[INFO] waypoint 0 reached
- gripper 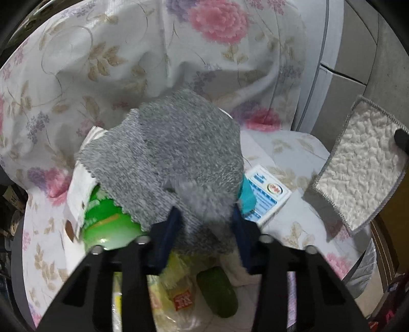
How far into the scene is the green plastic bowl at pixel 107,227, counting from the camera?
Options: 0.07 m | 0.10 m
0.10 m
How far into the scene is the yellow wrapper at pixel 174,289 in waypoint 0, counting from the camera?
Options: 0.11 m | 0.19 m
0.11 m
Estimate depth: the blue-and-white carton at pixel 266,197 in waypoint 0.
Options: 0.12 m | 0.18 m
0.18 m
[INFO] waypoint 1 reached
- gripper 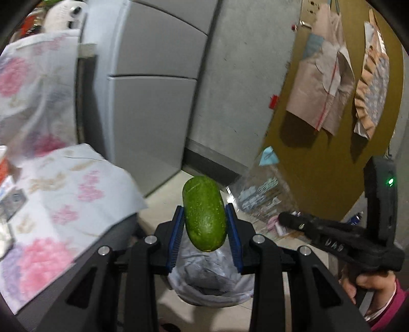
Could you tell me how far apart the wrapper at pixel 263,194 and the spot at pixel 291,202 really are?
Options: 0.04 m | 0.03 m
0.04 m
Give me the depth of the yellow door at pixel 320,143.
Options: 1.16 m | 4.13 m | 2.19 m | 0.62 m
0.62 m
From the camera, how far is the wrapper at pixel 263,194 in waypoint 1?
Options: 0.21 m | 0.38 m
0.21 m
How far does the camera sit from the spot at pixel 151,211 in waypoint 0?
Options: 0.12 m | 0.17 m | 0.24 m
0.12 m
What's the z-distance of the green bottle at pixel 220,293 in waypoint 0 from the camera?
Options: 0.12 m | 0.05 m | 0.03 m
0.12 m
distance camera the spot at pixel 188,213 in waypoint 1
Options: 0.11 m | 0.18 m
0.11 m
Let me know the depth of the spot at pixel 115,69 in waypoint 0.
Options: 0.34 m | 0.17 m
0.17 m
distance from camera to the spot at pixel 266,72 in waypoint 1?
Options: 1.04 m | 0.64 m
0.64 m
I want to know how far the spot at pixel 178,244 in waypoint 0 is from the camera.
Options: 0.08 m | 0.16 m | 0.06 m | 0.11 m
0.11 m
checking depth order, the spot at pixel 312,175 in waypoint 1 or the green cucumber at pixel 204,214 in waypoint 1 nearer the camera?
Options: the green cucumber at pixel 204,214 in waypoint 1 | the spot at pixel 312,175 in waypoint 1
the green cucumber at pixel 204,214 in waypoint 1
